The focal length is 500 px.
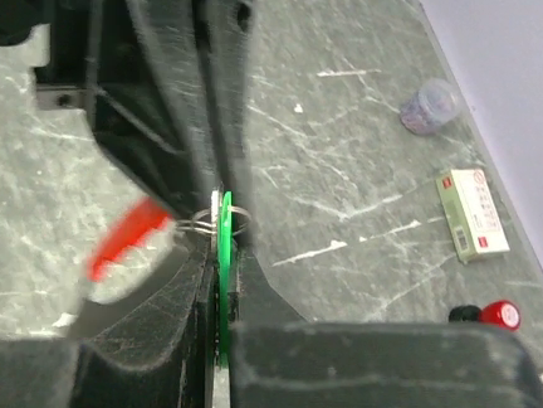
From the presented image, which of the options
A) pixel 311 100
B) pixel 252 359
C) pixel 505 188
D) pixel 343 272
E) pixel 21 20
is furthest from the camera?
pixel 505 188

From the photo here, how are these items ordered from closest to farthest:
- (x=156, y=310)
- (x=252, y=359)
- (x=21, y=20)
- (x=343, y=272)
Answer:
(x=252, y=359) → (x=156, y=310) → (x=21, y=20) → (x=343, y=272)

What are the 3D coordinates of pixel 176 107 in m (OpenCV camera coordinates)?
(-0.029, -0.030, 0.150)

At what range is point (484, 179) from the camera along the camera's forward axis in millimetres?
657

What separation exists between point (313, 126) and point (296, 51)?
0.112m

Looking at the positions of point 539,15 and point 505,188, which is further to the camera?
point 505,188

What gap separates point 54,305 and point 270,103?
33.8 cm

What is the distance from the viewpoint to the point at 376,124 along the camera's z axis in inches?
26.28

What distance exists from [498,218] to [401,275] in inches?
6.04

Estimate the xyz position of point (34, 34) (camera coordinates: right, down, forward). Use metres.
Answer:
(-0.262, -0.187, 0.526)

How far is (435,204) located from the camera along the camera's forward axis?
66.0cm

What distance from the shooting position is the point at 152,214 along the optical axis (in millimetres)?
229

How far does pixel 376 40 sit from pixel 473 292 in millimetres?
373

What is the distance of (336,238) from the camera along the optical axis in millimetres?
586

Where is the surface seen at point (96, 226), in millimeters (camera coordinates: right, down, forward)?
(-175, 22, 485)

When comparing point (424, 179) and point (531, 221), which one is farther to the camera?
point (531, 221)

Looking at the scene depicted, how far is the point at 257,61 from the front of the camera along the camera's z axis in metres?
0.622

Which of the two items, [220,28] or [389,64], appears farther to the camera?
[389,64]

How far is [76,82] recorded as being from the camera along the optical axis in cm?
18.0

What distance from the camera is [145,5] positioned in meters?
0.140

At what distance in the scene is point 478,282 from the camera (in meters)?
0.644

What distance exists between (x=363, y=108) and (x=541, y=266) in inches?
13.07

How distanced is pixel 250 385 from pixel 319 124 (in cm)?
61.2
